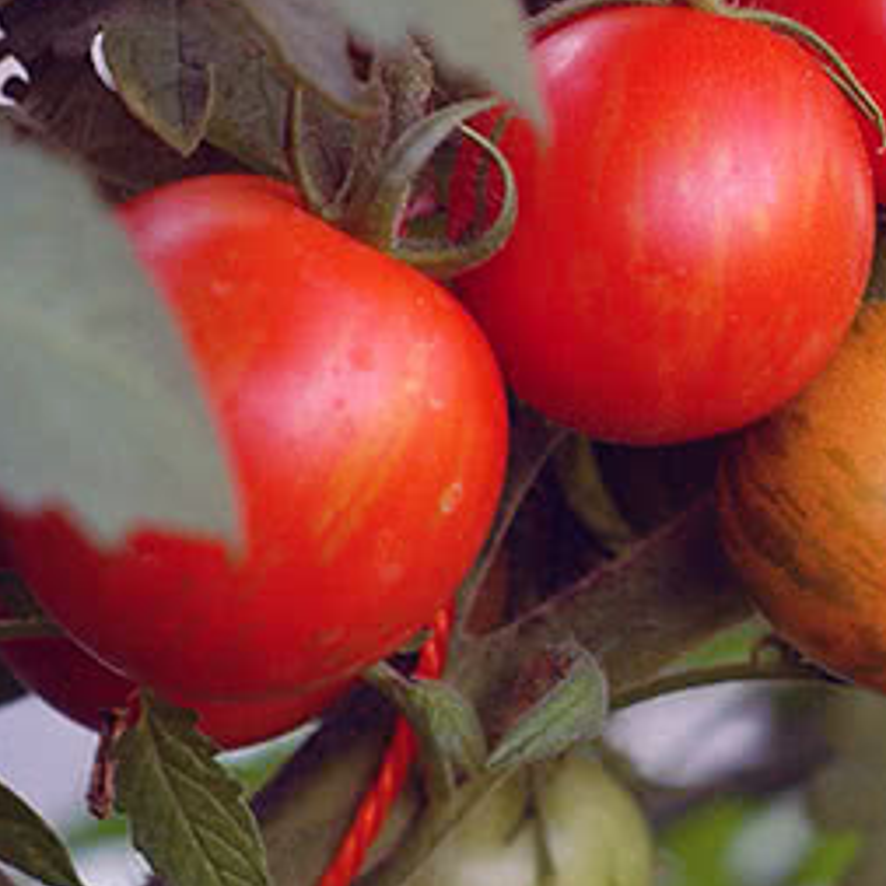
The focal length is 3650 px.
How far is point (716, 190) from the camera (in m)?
0.388
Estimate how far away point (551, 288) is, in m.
0.392
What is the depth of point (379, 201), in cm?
38.3
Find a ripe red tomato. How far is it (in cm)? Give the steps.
Position in the image: (302, 457)
Edge pixels: (225, 695), (351, 239)
Apparent span = √((351 − 225)² + (695 − 239)²) = 473 px
Real span ≈ 4.8 cm
Depth = focal length × real span ÷ apparent span = 3650 × 4.8 ÷ 473 = 37.0 cm
